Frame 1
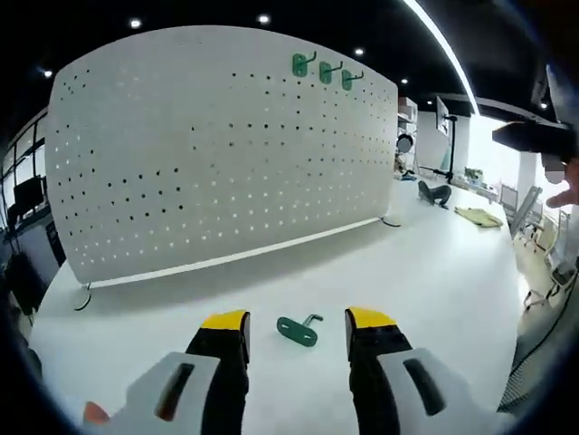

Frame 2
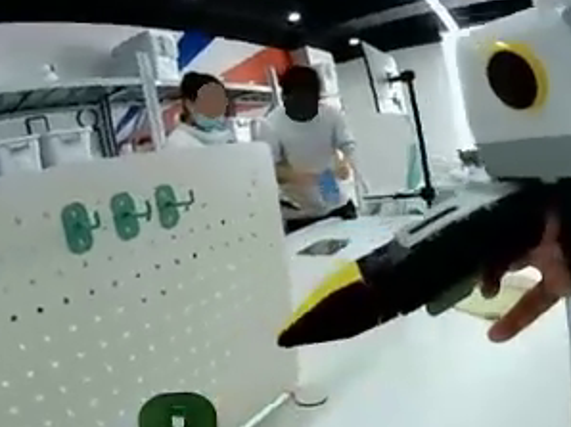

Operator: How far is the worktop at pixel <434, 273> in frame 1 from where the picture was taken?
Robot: About 25.9 cm.
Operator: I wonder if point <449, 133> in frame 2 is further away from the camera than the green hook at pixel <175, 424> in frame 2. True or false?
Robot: true
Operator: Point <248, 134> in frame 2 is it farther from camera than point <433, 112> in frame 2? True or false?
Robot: false
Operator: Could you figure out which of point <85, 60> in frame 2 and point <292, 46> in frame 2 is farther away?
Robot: I'd go with point <292, 46> in frame 2.
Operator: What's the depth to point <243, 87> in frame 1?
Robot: Roughly 20.6 cm from the viewpoint.
